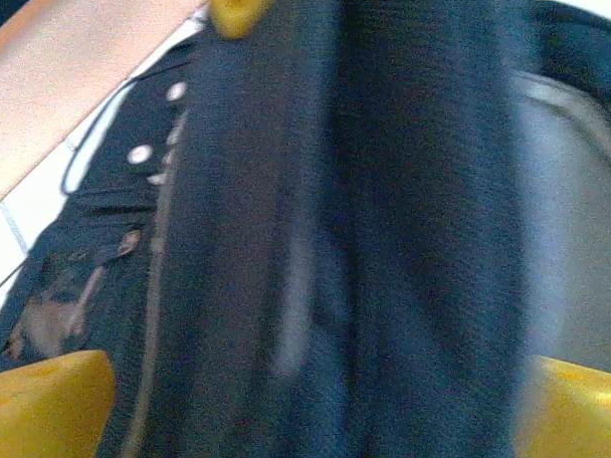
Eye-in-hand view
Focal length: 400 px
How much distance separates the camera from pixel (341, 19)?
7.0 centimeters
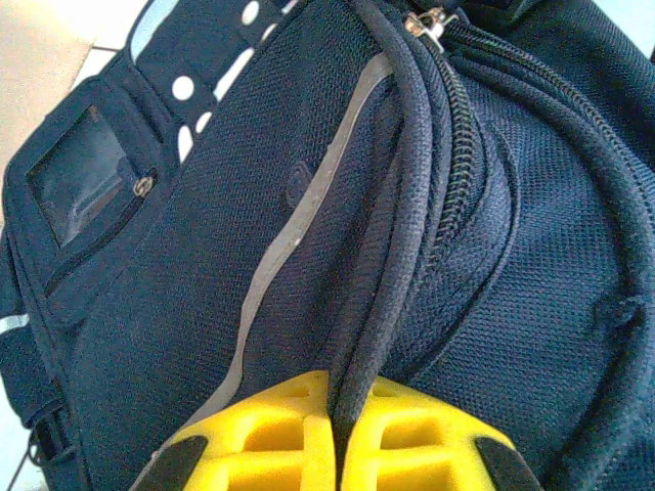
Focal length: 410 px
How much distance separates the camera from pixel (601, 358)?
10.3 centimeters
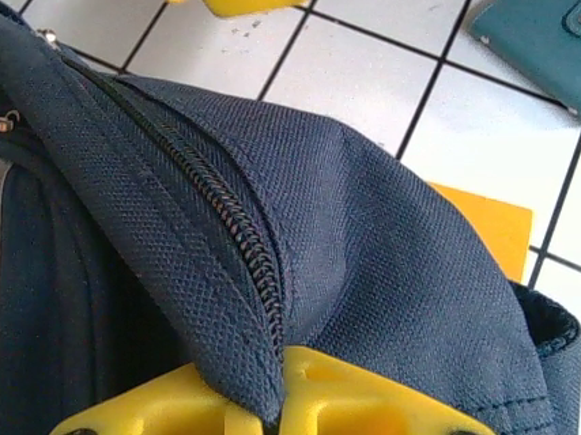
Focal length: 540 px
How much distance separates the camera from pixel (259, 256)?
8.2 centimeters
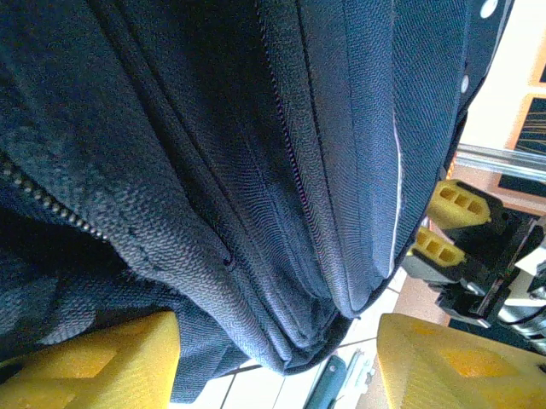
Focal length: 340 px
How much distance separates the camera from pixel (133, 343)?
7.1 centimeters
